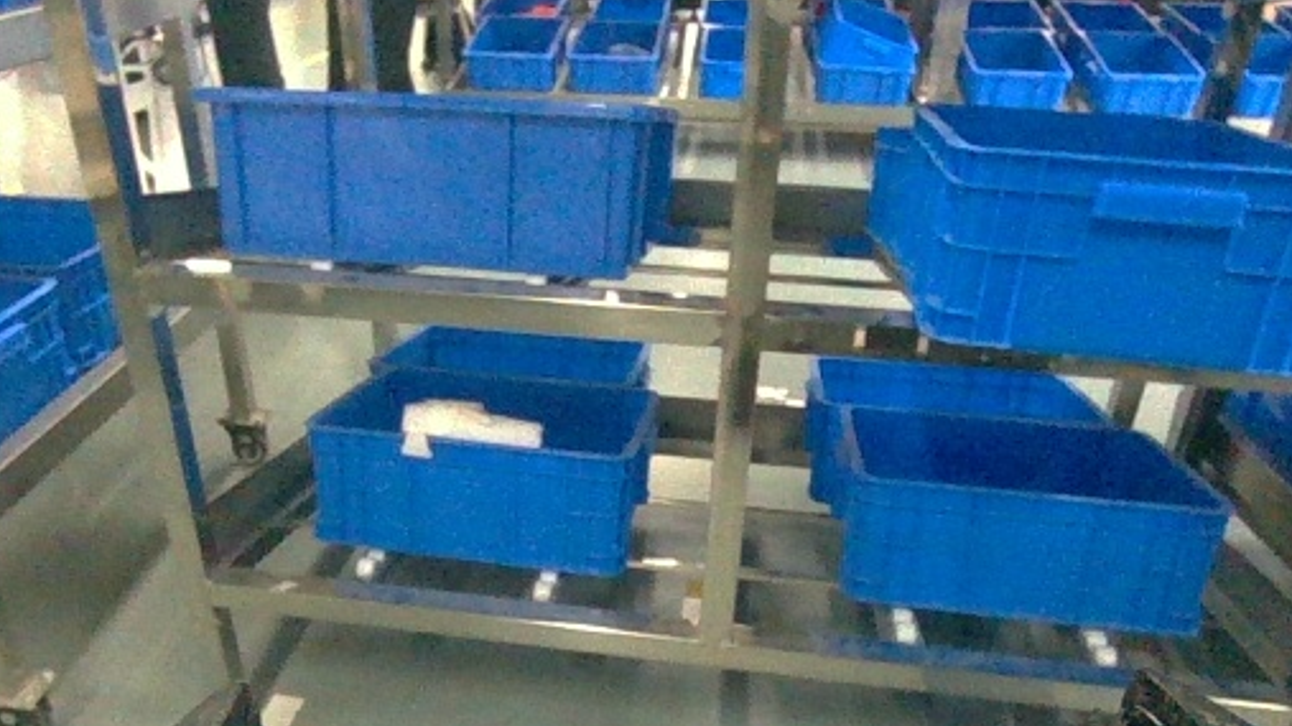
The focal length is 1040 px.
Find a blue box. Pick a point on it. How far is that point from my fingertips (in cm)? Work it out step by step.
Where the fingertips would meet: pixel (694, 699), depth ≈ 10.0 cm
Blue box: pixel (554, 508), depth ≈ 128.1 cm
Forward = object depth − fingertip depth = 128.1 − 10.0 = 118.1 cm
Right of the fingertips ≈ -7.2 cm
Down from the fingertips ≈ 2.9 cm
Total distance = √(forward² + right² + down²) = √(118.1² + (-7.2)² + 2.9²) = 118.4 cm
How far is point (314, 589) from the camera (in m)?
1.290
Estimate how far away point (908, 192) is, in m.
1.158
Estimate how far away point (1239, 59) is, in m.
1.419
